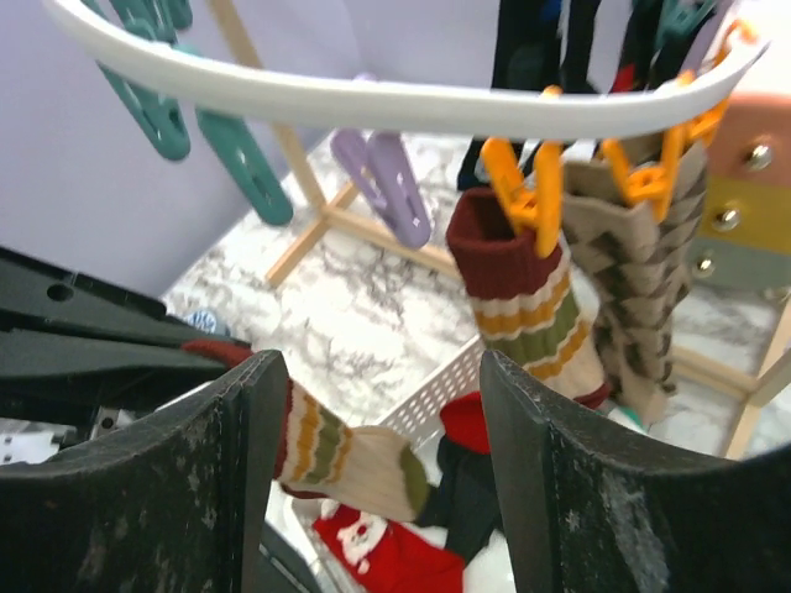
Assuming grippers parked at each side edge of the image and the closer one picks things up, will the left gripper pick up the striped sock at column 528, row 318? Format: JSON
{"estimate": "no"}
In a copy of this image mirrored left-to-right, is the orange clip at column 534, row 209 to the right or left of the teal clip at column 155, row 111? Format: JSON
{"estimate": "left"}
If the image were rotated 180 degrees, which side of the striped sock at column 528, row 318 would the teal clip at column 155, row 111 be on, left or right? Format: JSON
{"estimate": "right"}
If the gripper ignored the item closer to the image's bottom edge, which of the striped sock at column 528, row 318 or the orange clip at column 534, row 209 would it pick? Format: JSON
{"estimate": "the orange clip"}
